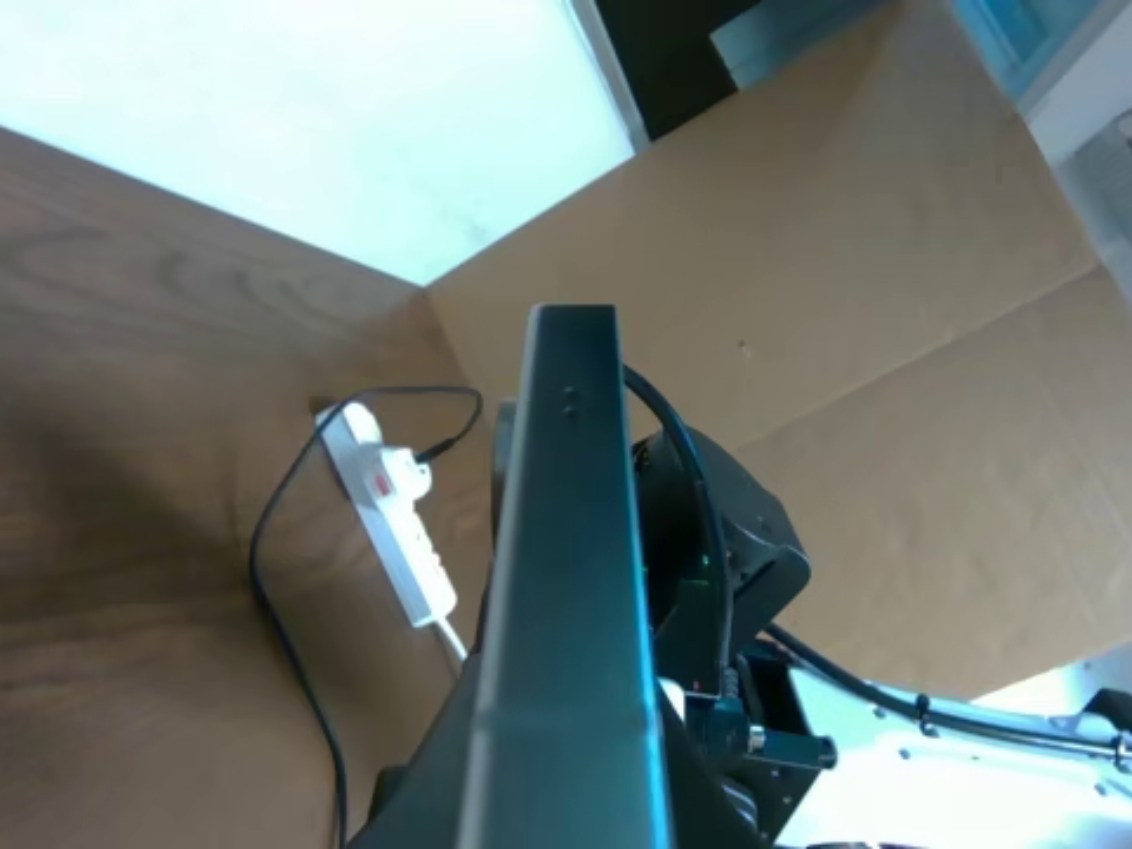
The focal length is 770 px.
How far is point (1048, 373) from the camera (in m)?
0.927
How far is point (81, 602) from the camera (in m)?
0.383
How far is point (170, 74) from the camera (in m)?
0.528
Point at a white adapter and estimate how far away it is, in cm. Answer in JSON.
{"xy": [387, 482], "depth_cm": 65.4}
